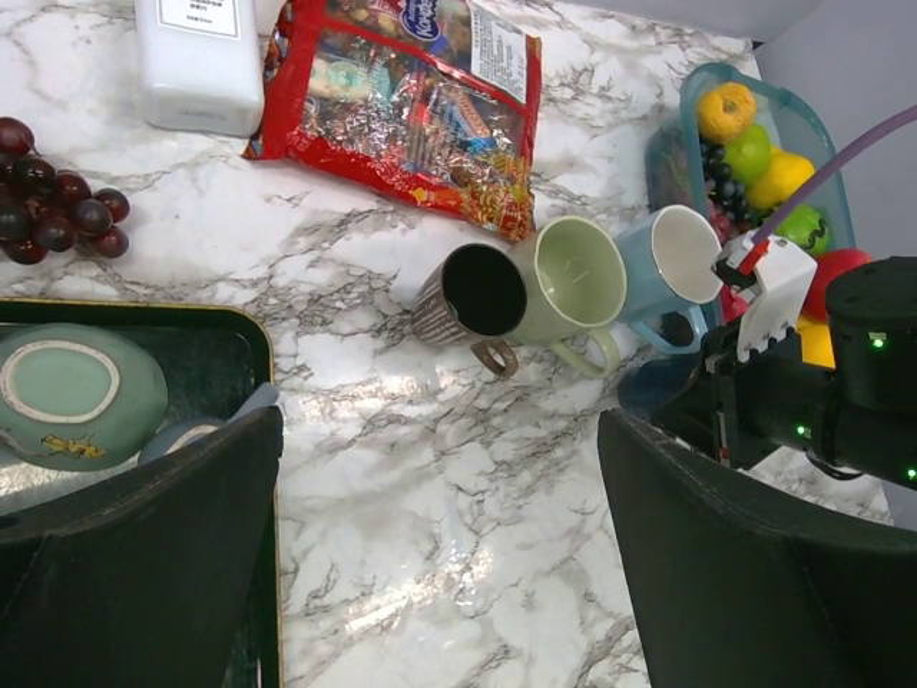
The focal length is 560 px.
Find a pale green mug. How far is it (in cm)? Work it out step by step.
Pixel: (570, 265)
Endpoints: (568, 217), (568, 363)
Span in the image = 363 − 217 = 146 px
Physical span ≈ 12.5 cm
Distance from the camera = focal length × physical span ÷ span in the image = 560 × 12.5 ÷ 146 = 47.9 cm
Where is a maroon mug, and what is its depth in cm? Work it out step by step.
Pixel: (473, 300)
Endpoints: (427, 280), (519, 322)
Span in the image = √((519 − 427)² + (322 − 280)²) = 101 px
Physical span ≈ 7.1 cm
Distance from the camera = focal length × physical span ÷ span in the image = 560 × 7.1 ÷ 101 = 39.4 cm
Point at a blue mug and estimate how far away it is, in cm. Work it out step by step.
Pixel: (669, 251)
Endpoints: (665, 208), (671, 354)
Span in the image = √((671 − 665)² + (354 − 208)²) = 146 px
Physical span ≈ 12.1 cm
Distance from the camera = focal length × physical span ÷ span in the image = 560 × 12.1 ÷ 146 = 46.4 cm
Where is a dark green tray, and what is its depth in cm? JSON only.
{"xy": [198, 343], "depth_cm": 36.9}
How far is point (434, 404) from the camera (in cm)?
44.2
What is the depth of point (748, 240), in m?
0.347
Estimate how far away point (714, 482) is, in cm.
9.2
